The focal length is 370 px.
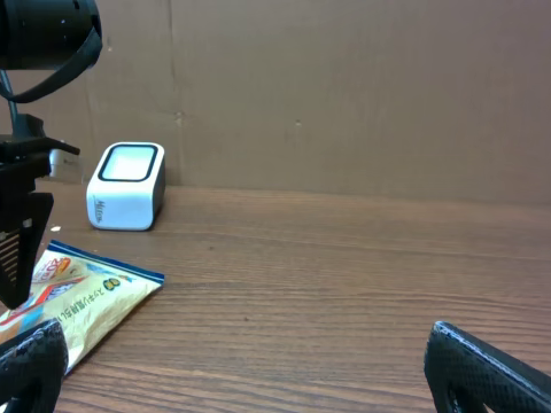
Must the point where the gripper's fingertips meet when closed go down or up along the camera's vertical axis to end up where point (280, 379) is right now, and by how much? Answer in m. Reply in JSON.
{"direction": "down", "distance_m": 0.104}

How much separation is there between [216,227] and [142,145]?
0.559ft

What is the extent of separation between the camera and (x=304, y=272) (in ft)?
1.418

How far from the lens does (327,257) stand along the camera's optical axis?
46.3cm

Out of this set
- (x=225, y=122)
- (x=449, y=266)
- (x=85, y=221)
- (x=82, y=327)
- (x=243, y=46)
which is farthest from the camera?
(x=225, y=122)

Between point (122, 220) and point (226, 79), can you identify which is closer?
point (122, 220)

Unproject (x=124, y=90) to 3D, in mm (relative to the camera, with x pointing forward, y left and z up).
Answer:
(581, 244, 189)

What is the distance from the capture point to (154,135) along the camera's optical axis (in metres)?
0.613

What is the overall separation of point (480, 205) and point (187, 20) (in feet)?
1.774

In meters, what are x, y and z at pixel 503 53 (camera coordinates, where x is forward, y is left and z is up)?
(0.552, -0.321, 0.217)

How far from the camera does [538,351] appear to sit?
13.62 inches

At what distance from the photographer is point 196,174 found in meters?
0.643

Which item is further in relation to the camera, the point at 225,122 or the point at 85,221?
the point at 225,122

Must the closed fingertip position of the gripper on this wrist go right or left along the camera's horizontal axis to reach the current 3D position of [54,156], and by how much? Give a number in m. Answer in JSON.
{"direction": "left", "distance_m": 0.141}

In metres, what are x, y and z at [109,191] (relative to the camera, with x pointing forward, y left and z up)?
(0.472, 0.218, 0.020)

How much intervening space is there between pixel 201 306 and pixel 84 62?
0.797 feet

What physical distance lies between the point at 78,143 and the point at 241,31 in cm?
33.7

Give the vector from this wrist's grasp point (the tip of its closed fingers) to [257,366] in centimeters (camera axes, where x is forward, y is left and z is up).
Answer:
(21.4, 0.7, -9.8)

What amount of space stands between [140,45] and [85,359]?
455mm

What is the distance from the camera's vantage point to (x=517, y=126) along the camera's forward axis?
1.963 ft

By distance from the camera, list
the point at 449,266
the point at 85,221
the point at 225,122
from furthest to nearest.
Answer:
the point at 225,122, the point at 85,221, the point at 449,266

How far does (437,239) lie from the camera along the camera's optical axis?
52.0 centimetres

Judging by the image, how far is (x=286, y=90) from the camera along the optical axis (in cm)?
57.8

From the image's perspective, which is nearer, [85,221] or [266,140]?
[85,221]

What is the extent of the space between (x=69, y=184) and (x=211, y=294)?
1.319 feet

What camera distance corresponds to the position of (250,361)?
31.1 cm

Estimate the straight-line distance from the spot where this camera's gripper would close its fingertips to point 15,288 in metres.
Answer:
0.211
